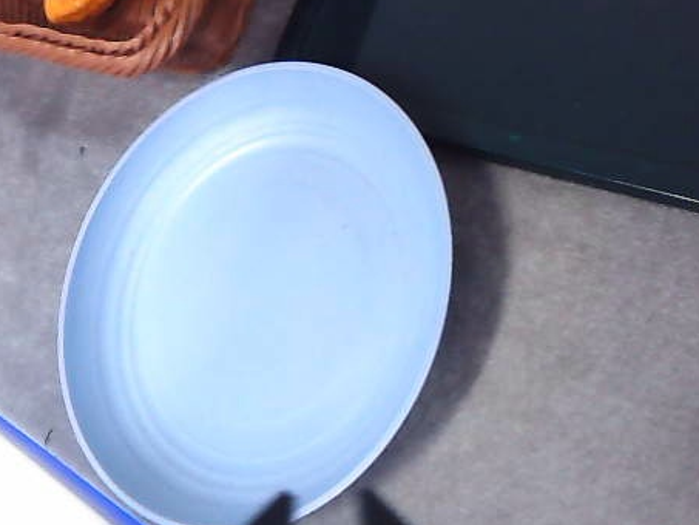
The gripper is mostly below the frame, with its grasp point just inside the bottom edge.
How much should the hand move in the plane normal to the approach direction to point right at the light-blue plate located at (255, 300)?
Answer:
3.1 cm to the left; 2.1 cm down
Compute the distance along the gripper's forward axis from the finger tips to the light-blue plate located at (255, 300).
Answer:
18.8 cm
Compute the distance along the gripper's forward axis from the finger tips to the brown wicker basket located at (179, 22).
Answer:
20.3 cm
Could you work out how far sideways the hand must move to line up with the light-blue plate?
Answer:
3.1 cm to the left
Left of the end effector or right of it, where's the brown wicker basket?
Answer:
left
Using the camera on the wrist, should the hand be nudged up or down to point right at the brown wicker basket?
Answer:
up
